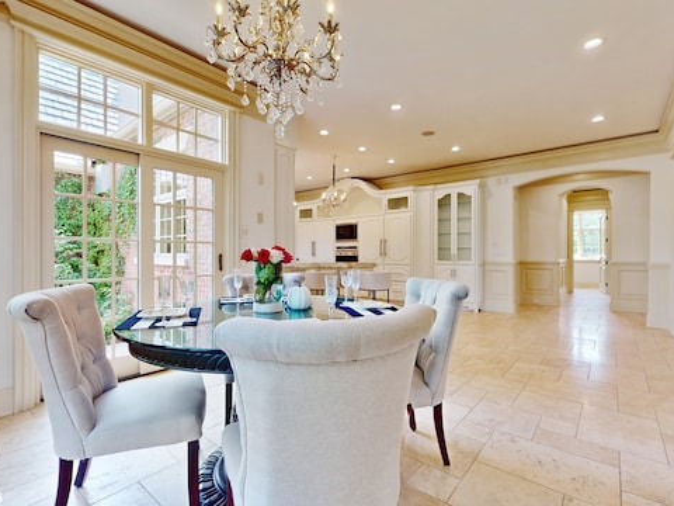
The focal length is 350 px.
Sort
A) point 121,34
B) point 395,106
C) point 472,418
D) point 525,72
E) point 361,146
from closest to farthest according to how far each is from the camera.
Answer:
1. point 472,418
2. point 121,34
3. point 525,72
4. point 395,106
5. point 361,146

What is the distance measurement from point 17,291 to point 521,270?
745cm

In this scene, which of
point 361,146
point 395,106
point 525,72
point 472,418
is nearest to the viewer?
point 472,418

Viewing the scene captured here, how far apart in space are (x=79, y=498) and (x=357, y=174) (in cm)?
688

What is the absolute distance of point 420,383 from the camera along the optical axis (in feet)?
5.67

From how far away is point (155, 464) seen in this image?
69.9 inches

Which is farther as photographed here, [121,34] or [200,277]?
[200,277]

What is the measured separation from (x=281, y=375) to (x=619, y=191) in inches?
297

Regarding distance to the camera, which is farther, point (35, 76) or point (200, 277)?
point (200, 277)

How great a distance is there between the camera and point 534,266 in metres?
6.91

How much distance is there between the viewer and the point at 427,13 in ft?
8.13

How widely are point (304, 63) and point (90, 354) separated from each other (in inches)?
74.0

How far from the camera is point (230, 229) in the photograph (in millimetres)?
3527

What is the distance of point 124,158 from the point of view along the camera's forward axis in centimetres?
286

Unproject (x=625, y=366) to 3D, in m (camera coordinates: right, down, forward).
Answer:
(2.68, 1.05, 3.23)

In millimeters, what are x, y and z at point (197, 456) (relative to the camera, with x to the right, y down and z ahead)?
(-519, 755, 1311)

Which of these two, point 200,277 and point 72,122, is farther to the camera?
point 200,277

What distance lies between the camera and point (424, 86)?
11.7 ft

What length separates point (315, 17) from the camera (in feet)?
8.41

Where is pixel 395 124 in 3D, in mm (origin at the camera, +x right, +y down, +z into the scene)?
(769, -1691, 4615)

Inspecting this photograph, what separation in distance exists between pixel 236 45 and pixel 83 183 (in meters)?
1.64

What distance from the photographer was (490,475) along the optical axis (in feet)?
5.51

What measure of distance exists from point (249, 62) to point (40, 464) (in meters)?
2.39
